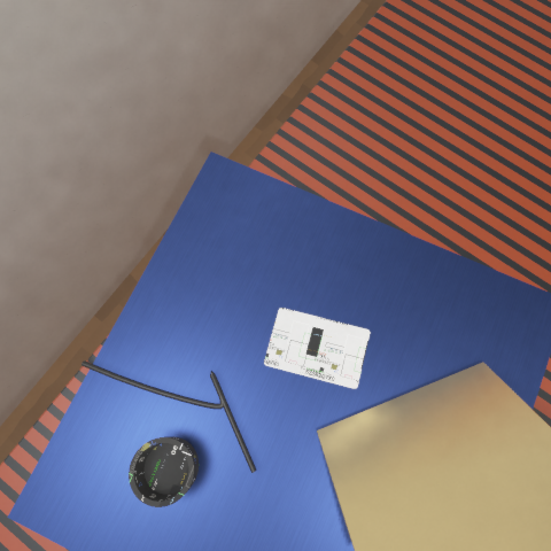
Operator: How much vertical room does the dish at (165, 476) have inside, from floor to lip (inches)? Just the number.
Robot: 0.7
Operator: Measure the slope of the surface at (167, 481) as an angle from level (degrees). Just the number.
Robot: 0
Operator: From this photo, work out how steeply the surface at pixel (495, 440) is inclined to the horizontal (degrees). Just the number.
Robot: 53
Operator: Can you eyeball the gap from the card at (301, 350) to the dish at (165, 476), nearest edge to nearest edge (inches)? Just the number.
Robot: 3.6
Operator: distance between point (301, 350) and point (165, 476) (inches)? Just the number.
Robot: 6.0
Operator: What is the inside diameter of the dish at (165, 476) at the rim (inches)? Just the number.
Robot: 1.7
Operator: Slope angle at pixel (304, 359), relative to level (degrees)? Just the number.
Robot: 0
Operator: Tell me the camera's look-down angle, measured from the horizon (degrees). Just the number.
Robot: 75
